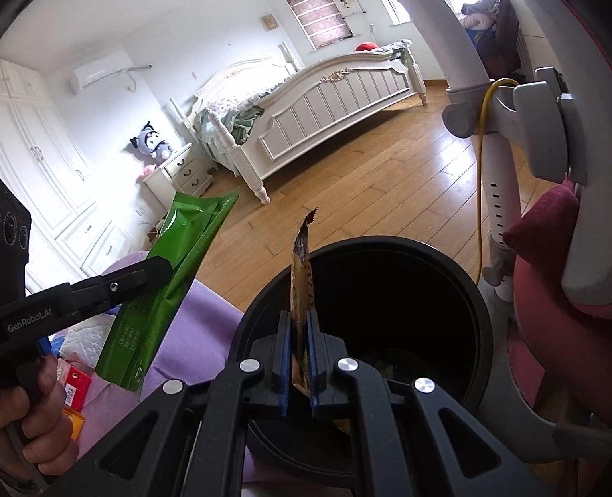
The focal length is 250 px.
<question>Going by depth from the camera, is the green wrapper the nearer one relative to the point at 370,194? Yes or no?</question>
<answer>yes</answer>
